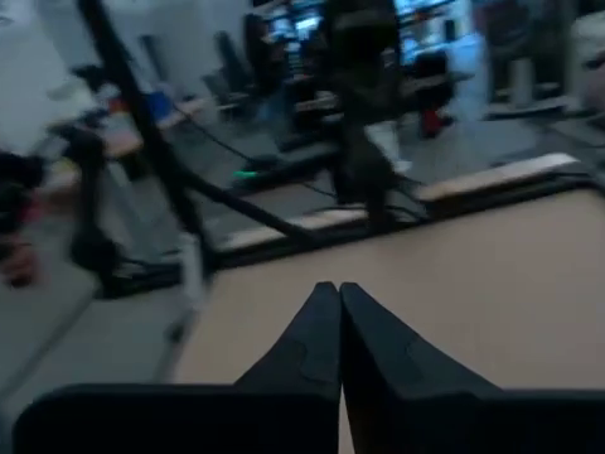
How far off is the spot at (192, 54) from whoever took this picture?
approx. 161.9 inches
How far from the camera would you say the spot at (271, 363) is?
approx. 2.5 inches
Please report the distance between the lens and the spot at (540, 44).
approx. 86.6 inches
